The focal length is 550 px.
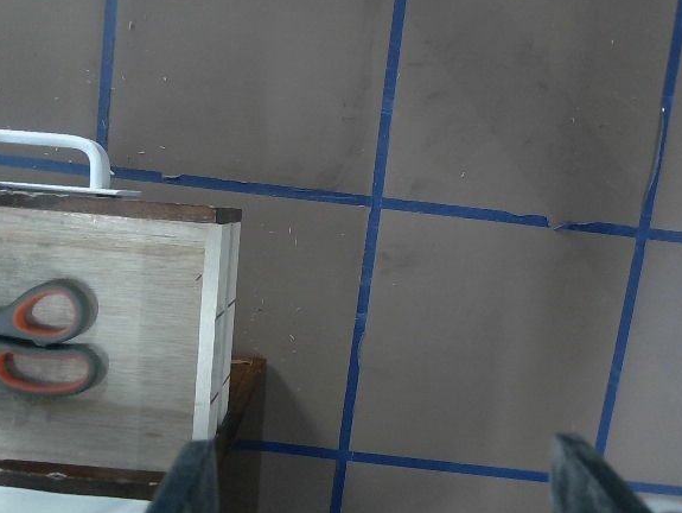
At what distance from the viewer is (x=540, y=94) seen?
0.470 m

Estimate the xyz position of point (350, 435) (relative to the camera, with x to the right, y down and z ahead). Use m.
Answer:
(0.009, 0.166, 0.515)

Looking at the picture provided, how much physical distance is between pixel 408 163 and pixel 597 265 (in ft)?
0.629

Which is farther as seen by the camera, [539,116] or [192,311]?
[539,116]

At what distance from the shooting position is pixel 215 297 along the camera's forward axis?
0.332 meters

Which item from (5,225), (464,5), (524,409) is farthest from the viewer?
(524,409)

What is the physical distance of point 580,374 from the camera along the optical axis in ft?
1.661

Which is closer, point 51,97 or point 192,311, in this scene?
point 192,311

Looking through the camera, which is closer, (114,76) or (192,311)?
(192,311)

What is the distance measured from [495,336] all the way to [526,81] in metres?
0.225

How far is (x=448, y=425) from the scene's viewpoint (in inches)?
20.21

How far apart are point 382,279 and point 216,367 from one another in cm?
19.6

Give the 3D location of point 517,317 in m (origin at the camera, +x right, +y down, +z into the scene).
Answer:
(0.159, 0.055, 0.499)

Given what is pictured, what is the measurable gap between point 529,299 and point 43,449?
40.3cm

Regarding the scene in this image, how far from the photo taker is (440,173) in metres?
0.480

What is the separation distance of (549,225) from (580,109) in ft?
0.332

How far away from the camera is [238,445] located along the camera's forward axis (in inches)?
20.31

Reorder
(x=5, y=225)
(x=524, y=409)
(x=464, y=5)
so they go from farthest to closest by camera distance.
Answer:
(x=524, y=409)
(x=464, y=5)
(x=5, y=225)

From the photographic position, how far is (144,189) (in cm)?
48.2

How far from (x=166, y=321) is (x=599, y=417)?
0.398 m

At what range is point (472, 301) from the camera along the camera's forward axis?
0.496m

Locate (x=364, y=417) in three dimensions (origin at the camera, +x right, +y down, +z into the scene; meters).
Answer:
(0.022, 0.149, 0.512)

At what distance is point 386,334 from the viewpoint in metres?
0.501
